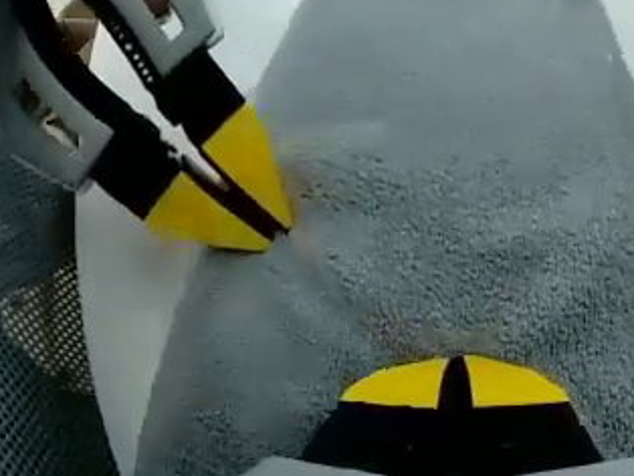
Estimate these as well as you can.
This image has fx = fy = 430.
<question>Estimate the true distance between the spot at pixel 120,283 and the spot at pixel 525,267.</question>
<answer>~15.7 cm</answer>
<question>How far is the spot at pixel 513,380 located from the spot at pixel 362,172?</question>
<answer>~9.7 cm</answer>
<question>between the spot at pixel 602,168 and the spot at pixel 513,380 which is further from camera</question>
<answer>the spot at pixel 602,168</answer>
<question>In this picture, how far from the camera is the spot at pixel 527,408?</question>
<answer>~7.7 cm</answer>
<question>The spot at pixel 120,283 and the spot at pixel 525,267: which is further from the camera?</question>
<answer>the spot at pixel 120,283</answer>
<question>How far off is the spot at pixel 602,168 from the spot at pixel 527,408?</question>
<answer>~11.4 cm</answer>
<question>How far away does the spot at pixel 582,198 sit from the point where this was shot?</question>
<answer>~13.5 cm</answer>
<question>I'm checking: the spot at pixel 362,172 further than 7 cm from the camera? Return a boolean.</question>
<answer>true</answer>
